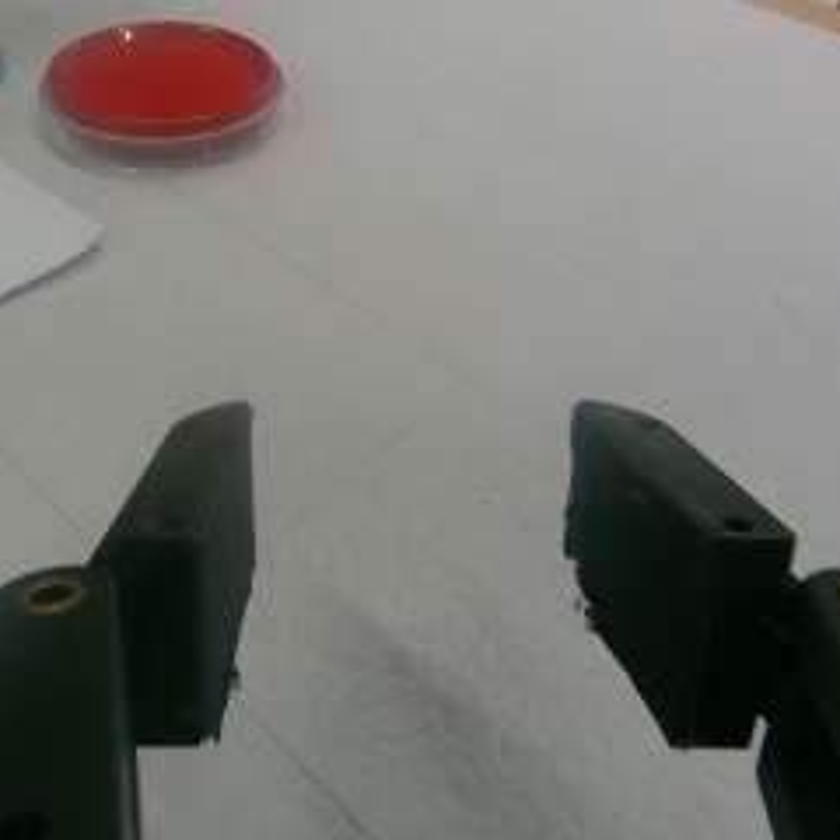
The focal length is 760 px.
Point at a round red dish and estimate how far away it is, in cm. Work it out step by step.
Pixel: (159, 89)
Opposite edges: (43, 89), (278, 89)
Apparent span = 278 - 43 = 235 px
Real span ≈ 7.5 cm
Distance = focal length × real span / apparent span = 760 × 7.5 / 235 = 24.3 cm
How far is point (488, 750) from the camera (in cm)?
12.8
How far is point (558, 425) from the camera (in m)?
0.178
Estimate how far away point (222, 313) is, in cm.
19.8
